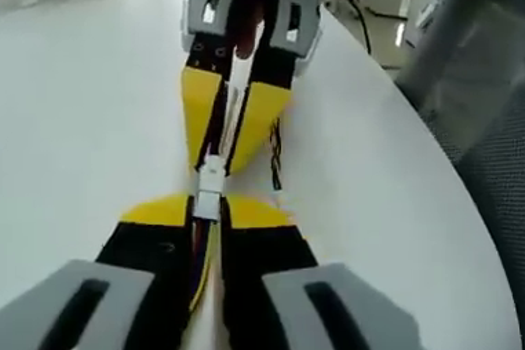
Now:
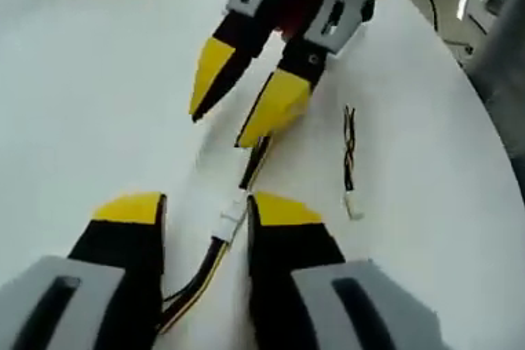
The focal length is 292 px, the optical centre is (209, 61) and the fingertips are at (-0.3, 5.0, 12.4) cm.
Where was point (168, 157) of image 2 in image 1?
[124, 175]
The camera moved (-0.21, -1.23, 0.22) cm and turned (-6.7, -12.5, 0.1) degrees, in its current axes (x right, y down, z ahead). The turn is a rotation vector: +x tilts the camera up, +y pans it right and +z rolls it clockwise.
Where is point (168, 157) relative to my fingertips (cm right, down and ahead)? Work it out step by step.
Match in image 1: (124, 175)
Lens distortion: too large to triangulate
Estimated depth ≈ 19.3 cm
Right of the camera ≈ -2.8 cm
Down from the camera ≈ 6.7 cm
From the fingertips = (right, down, depth) - fingertips = (-2.8, 6.7, 19.3) - (-0.3, 5.0, 12.4) = (-2.5, 1.7, 6.9) cm
Between the fingers? no
